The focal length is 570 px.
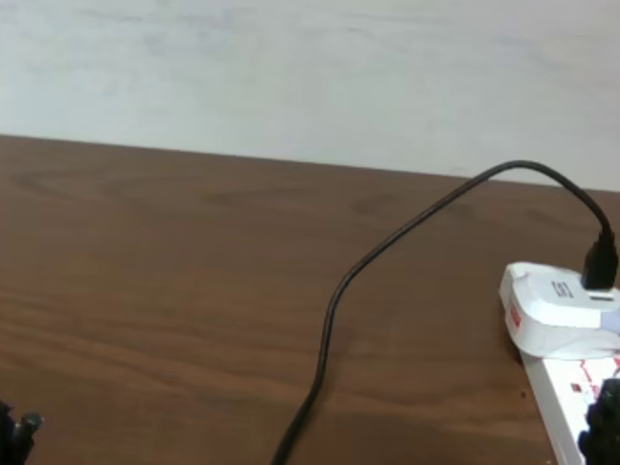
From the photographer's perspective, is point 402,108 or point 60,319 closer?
point 60,319

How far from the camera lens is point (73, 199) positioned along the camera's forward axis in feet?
1.696

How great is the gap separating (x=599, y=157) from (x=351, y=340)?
379mm

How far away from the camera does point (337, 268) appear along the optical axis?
0.443m

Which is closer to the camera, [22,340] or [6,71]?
[22,340]

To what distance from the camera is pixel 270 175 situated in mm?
586

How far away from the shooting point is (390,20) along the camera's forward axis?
54.9 cm

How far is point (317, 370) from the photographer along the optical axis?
343mm

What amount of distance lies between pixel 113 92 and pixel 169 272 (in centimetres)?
27.2

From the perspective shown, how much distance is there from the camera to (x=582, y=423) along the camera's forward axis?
0.293 metres

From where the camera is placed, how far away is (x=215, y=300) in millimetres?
401

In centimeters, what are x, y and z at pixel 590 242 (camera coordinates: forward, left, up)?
(50.1, -24.2, -0.8)

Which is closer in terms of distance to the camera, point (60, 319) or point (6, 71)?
point (60, 319)

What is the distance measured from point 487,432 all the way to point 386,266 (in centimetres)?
16.4

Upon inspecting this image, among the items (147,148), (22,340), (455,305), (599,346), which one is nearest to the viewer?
(599,346)

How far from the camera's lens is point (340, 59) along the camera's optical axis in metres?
0.568

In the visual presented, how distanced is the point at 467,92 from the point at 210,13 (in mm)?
265

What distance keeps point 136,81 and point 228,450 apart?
42.8 centimetres

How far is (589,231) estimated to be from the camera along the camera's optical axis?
51.6cm

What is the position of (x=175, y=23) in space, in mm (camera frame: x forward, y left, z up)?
(561, 134, 207)

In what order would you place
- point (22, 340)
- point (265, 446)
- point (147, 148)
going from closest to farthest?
point (265, 446) < point (22, 340) < point (147, 148)

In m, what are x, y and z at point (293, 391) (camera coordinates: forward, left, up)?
(0.330, 0.010, -0.092)
